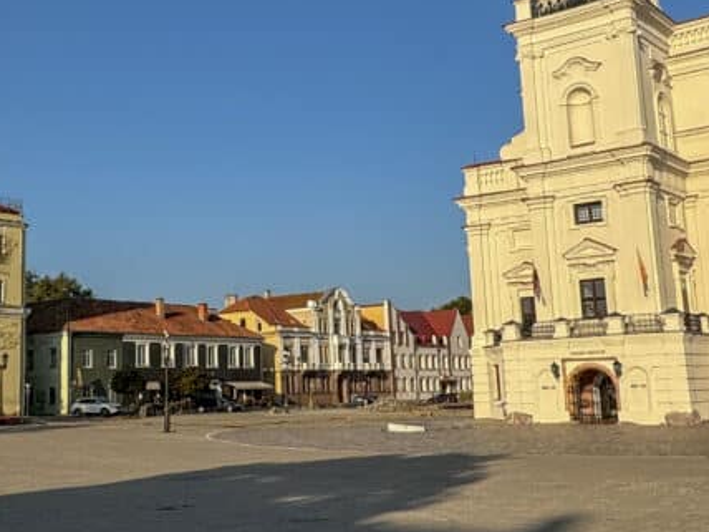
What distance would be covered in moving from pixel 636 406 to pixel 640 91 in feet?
45.3

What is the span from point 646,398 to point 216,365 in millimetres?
43644

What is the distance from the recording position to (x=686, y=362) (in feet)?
138

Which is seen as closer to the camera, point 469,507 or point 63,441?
point 469,507

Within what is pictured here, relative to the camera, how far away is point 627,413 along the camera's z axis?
139 ft

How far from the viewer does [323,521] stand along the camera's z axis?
13.1 meters

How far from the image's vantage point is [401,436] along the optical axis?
1384 inches

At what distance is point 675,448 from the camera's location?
93.6ft

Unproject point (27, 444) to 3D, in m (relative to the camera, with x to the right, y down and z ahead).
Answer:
(-10.73, 5.89, 30.10)

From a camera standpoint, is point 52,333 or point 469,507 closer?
point 469,507

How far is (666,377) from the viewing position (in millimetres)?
41939

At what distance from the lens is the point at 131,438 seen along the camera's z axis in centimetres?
3443

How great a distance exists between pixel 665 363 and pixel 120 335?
136 feet

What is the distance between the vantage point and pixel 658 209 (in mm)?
43898

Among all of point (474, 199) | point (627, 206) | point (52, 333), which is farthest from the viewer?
point (52, 333)

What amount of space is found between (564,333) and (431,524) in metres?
32.7

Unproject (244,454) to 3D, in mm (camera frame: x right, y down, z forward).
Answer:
(-3072, 5113, 25933)

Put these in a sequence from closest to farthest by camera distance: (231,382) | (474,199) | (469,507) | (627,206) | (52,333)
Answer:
(469,507)
(627,206)
(474,199)
(52,333)
(231,382)

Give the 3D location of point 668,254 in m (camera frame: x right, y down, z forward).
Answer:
(13.35, -0.62, 44.20)

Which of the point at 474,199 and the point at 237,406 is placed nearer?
the point at 474,199

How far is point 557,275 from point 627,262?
3321 millimetres

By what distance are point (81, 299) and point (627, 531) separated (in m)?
66.9

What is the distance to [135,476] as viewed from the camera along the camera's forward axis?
1952 cm
